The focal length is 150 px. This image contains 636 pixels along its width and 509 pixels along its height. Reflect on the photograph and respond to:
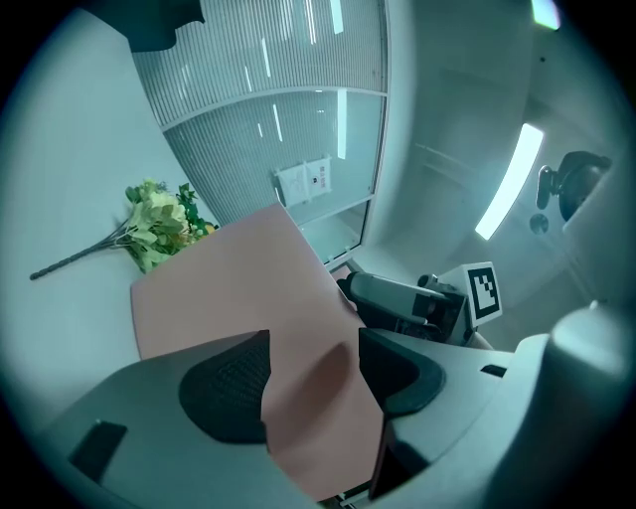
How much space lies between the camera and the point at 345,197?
155.0 centimetres

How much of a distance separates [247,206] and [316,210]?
0.664m

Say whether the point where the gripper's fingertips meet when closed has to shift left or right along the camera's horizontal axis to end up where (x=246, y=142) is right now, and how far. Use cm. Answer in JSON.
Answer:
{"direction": "left", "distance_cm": 44.4}

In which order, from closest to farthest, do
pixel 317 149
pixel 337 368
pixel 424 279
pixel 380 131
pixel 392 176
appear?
pixel 337 368
pixel 424 279
pixel 317 149
pixel 380 131
pixel 392 176

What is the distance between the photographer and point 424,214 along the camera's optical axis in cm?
198.5

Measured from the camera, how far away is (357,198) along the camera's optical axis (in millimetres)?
1661

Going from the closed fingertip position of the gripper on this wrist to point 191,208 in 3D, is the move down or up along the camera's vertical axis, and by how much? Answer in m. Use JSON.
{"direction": "up", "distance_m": 0.170}

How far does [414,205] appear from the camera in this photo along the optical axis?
2021mm

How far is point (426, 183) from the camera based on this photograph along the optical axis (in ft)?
5.449

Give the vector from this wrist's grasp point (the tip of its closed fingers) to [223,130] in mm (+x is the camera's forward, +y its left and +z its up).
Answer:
(531, 552, 796)

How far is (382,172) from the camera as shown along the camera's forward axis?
1.538m

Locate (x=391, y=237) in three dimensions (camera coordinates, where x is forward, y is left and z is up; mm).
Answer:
(2800, -1494, 402)

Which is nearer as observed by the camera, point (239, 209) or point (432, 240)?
point (239, 209)

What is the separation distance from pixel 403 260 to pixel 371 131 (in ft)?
6.830

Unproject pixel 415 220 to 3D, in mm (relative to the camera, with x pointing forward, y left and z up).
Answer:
(2171, -1640, 610)

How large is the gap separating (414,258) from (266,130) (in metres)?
2.808

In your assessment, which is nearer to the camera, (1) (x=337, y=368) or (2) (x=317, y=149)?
(1) (x=337, y=368)

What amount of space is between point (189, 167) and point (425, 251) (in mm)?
3234

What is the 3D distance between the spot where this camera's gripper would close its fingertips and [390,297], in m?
0.057

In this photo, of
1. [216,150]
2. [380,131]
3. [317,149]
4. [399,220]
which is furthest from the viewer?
[399,220]

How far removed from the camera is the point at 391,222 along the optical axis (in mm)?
2442

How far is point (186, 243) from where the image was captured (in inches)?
9.57

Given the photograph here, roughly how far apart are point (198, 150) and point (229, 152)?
0.190 meters

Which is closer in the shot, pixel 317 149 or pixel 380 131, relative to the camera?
pixel 317 149

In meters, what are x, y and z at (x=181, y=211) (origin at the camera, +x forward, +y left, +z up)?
(0.210, 0.241, 0.083)

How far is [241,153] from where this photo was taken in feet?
2.619

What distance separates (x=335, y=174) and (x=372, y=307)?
1.425 m
